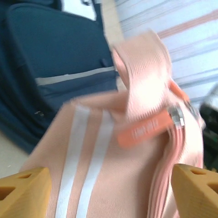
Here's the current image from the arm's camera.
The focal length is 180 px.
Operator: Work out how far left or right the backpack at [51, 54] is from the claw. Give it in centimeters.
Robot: Close to 8.3 centimeters to the left.
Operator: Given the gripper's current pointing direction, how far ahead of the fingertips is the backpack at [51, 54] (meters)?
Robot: Close to 0.182 meters.
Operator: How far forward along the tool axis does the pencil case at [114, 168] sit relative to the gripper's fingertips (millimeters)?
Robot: 10 millimeters forward.
